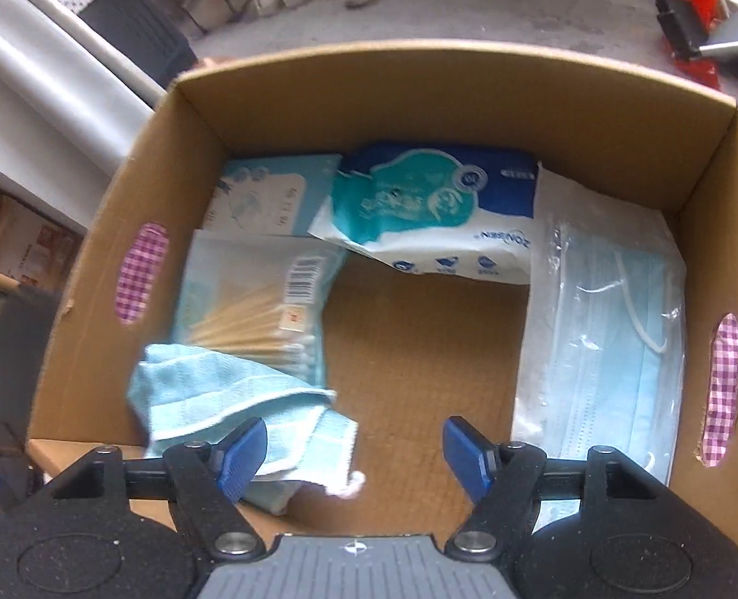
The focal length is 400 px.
Operator: Check if the wipes pack at (425, 206) is closer to camera than the point at (190, 529). Yes or no?
Robot: No.
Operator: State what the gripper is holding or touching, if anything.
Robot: Nothing clearly held
Operator: What is the distance between the camera and the point at (424, 11) (mm)?
Robot: 1078 mm.
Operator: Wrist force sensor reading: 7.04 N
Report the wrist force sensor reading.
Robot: The wrist force sensor reads 7.04 N.
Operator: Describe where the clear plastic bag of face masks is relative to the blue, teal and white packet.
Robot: The bag of face masks is to the right of the packet.
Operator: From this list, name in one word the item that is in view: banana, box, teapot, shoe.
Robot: Box
